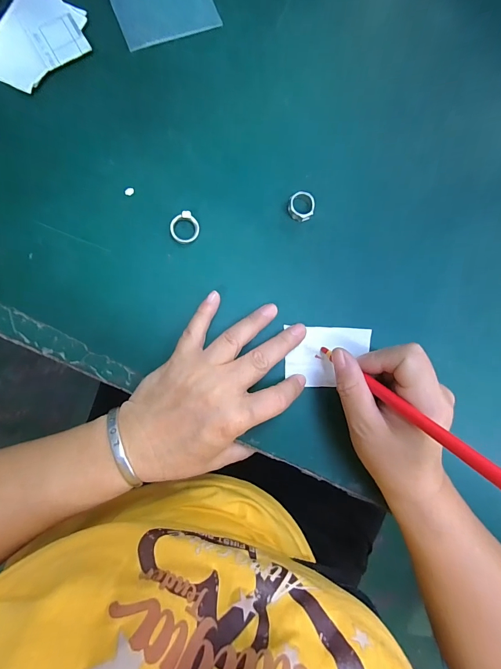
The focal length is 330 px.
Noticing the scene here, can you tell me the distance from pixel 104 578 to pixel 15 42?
14.46 inches

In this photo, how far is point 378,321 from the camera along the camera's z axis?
28.4 centimetres

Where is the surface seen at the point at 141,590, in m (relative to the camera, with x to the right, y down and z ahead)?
(-0.054, 0.127, 0.163)

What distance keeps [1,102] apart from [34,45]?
0.164 feet

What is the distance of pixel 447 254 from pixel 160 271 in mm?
257

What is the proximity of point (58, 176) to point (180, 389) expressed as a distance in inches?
7.59

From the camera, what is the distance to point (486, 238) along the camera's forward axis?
0.308m

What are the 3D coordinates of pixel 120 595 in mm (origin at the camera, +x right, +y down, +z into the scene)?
(-62, 124, 157)

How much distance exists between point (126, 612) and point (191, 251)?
227mm

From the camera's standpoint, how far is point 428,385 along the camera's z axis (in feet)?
0.676

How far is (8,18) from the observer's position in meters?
0.250

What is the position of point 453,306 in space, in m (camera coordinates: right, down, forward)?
(0.184, -0.025, 0.299)

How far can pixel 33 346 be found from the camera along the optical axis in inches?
9.85

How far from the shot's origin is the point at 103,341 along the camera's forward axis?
10.22 inches

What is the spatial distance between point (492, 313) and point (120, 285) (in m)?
0.328

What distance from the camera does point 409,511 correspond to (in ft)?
0.751

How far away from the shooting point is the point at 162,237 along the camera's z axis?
0.868ft

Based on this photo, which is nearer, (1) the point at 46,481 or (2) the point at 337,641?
(2) the point at 337,641

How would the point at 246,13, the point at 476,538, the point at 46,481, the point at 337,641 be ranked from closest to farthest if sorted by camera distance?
the point at 337,641, the point at 46,481, the point at 476,538, the point at 246,13

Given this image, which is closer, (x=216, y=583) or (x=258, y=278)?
(x=216, y=583)

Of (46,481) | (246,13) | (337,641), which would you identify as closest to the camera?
(337,641)

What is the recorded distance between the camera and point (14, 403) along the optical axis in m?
0.936

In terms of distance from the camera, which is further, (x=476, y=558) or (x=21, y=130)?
(x=21, y=130)
